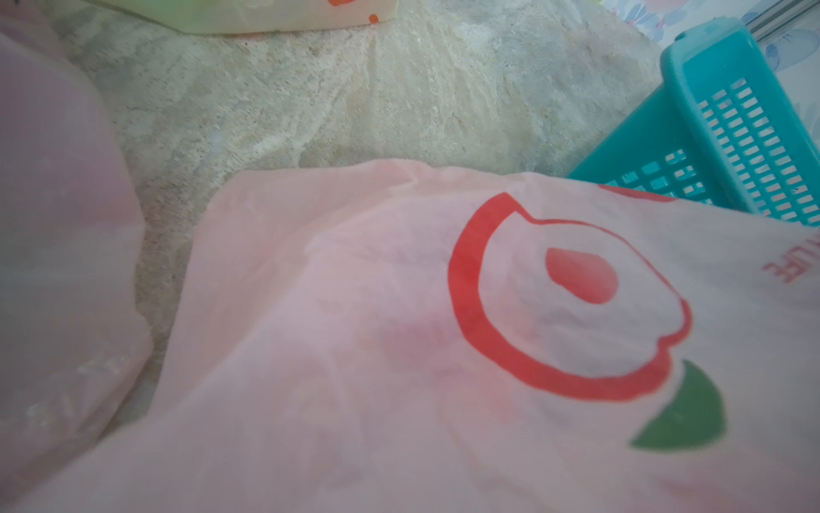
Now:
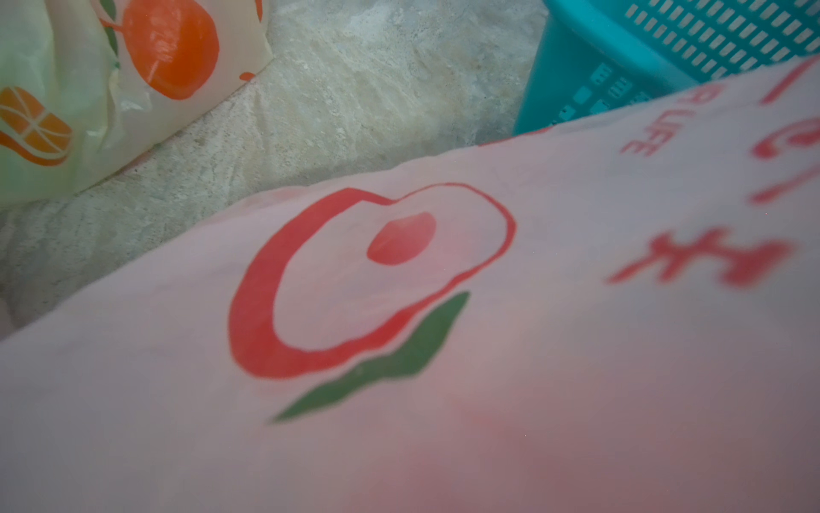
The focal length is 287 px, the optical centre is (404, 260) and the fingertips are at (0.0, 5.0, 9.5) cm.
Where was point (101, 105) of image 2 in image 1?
out of view
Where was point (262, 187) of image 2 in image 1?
[361, 122]
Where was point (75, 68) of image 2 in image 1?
out of view
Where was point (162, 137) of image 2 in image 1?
[285, 29]
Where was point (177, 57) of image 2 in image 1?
out of view
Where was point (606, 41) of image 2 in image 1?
[700, 132]
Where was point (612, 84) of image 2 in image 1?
[681, 168]
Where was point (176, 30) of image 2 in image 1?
out of view
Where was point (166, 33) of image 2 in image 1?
out of view
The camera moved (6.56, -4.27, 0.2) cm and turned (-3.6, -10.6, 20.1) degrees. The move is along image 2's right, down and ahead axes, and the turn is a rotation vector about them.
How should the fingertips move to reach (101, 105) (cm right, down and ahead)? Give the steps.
Match in image 1: out of view, so can't triangulate
Estimated depth: about 13.4 cm
Right of the camera: about -14.2 cm
Down from the camera: about -6.8 cm
From the fingertips = (right, down, depth) - fingertips = (-14.2, -6.8, 13.4) - (0.0, 5.0, 9.5) = (-14.2, -11.8, 3.9) cm
Between the fingers? no
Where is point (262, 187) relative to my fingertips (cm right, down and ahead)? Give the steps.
Match in image 1: (361, 122)
Lens distortion: small
Corrected for the turn = (361, 122) rotated by (3.6, 10.6, -20.1) degrees = (365, 118)
Shift in x = 365 - 262 = 103 px
Pixels from centre = 365 - 404 = -39 px
Depth = (focal length * move right - pixels from centre * move ahead) / shift = (287 * 6.56 - (-39) * 0.2) / 103 = (1882.72 - (-7.8)) / 103 = 1890.52 / 103 = 18.4 cm
Right of the camera: about -9.0 cm
Down from the camera: about -4.4 cm
From the fingertips = (right, down, depth) - fingertips = (-9.0, -4.4, 18.4) - (0.0, 5.0, 9.5) = (-9.0, -9.4, 8.9) cm
Between the fingers? no
